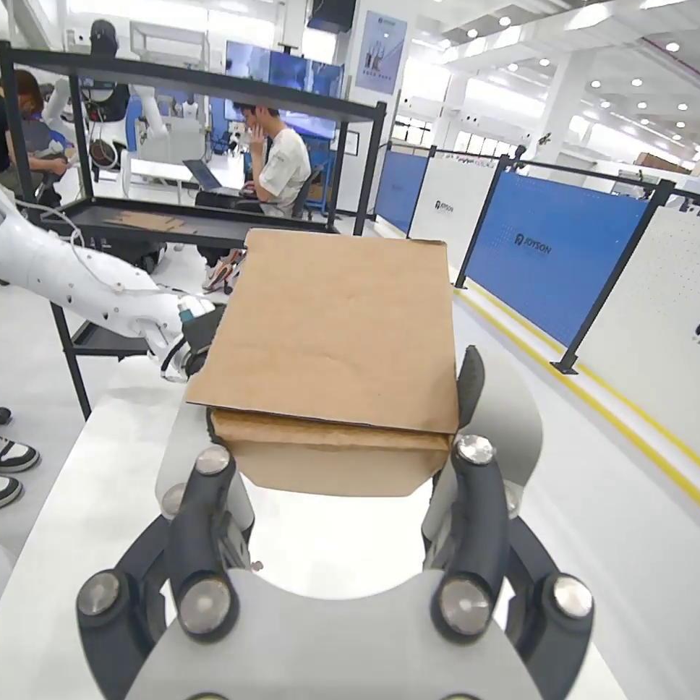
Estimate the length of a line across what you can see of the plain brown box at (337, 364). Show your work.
Real span ≈ 7.2 cm
Edges: (209, 355), (455, 373)
Span in the image = √((455 - 209)² + (373 - 355)²) = 247 px
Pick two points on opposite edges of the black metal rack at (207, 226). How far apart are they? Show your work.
Real span ≈ 38.4 cm
Edges: (167, 241), (193, 70)
Span in the image = √((193 - 167)² + (241 - 70)²) = 173 px
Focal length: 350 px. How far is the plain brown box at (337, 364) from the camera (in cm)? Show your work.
Distance from the camera = focal length · real span / span in the image = 350 · 7.2 / 247 = 10.2 cm
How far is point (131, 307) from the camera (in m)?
0.45
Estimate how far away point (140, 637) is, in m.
0.06
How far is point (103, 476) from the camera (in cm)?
43.5
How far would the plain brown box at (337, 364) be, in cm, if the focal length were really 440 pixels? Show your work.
Distance from the camera = focal length · real span / span in the image = 440 · 7.2 / 247 = 12.8 cm
